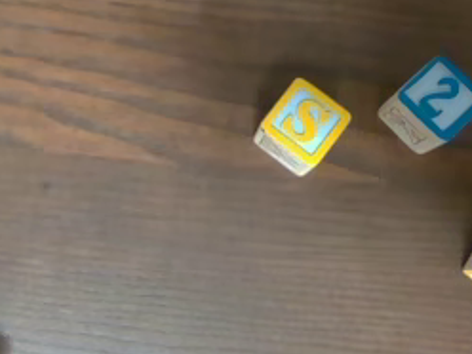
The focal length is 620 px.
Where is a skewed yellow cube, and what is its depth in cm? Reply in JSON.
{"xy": [303, 126], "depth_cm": 26.9}
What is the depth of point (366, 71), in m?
0.31
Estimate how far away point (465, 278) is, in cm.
28.1
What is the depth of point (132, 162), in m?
0.30
